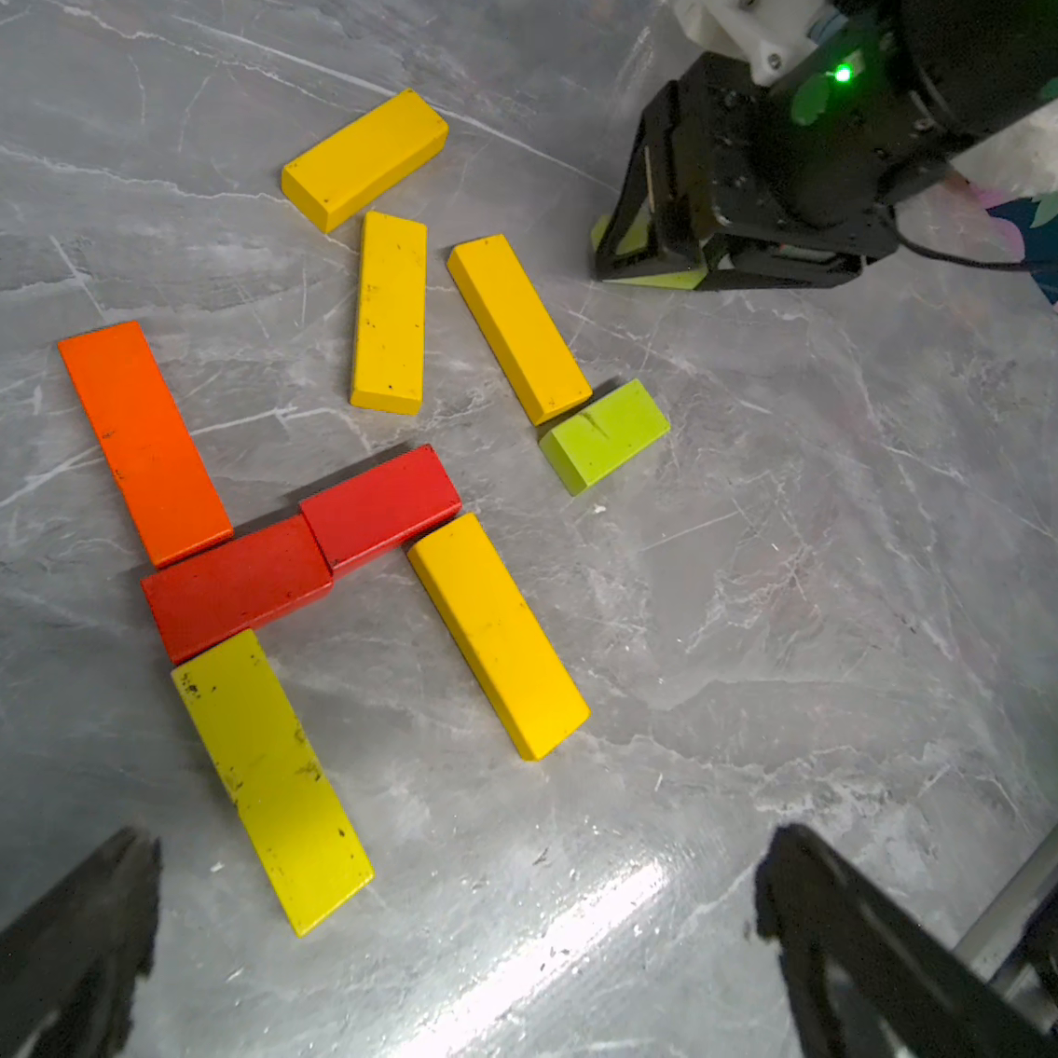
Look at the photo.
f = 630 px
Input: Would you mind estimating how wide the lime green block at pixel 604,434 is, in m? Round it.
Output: 0.03 metres
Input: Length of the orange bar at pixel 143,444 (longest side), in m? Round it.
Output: 0.09 metres
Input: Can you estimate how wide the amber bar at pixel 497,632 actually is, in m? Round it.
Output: 0.03 metres
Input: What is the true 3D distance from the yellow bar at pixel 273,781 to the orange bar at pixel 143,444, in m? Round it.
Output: 0.12 metres
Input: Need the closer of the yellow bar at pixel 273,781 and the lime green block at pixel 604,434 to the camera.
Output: The yellow bar
